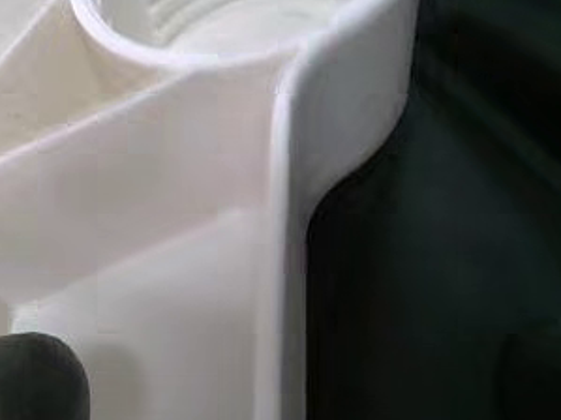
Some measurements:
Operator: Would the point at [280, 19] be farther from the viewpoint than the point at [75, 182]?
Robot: Yes
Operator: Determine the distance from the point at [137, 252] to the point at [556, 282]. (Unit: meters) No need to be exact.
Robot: 0.07
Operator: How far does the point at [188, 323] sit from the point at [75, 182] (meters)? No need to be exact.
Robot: 0.03
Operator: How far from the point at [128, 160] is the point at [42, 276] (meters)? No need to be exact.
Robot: 0.03
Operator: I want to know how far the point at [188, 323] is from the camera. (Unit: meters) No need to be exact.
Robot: 0.12
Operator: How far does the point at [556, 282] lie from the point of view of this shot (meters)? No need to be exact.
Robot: 0.12
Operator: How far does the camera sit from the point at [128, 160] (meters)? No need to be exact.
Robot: 0.11
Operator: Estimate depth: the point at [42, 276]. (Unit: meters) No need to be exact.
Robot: 0.12
